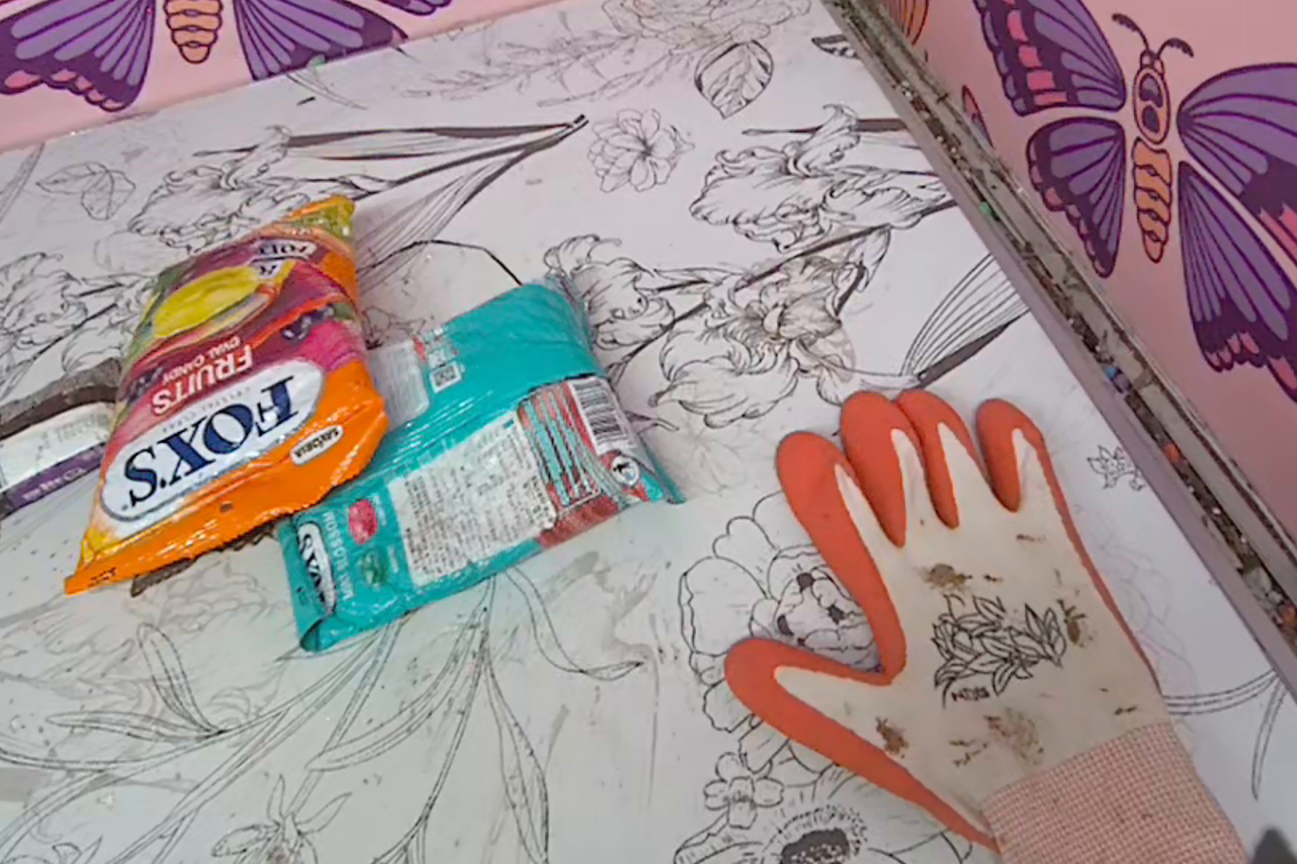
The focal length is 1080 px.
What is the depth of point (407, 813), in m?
0.373
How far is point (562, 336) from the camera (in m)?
0.461
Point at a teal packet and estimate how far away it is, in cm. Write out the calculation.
Location: (515, 458)
Edges: (281, 527), (611, 388)
Size in pixels = sqrt((611 - 281)**2 + (527 - 388)**2) = 358 px
Physical size ~ 13.9 cm
Depth = focal length * physical size / size in pixels = 1080 * 13.9 / 358 = 41.9 cm
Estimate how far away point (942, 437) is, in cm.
42.1
